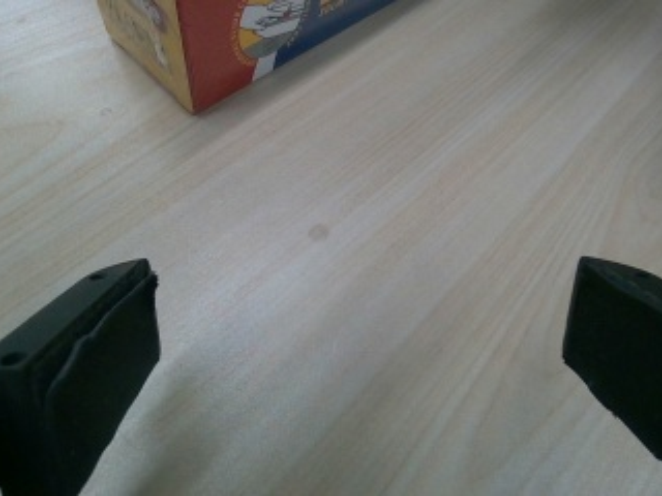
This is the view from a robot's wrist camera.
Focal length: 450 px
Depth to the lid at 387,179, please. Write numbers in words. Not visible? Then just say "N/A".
N/A
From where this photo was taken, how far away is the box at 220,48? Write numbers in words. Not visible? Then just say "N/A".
fourteen centimetres
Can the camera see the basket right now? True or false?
false
